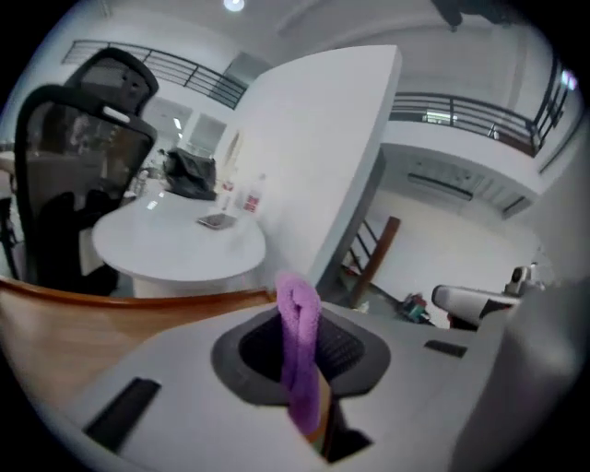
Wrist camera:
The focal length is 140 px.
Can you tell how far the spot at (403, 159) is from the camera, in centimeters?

About 198.1 centimeters.

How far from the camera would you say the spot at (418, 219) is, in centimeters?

About 222.7 centimeters.

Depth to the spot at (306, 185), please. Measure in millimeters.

About 559 millimeters.

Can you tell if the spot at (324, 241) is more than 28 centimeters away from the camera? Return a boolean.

True

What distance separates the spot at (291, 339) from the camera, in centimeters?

About 8.3 centimeters.

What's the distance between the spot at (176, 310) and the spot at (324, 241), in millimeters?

About 433 millimeters.

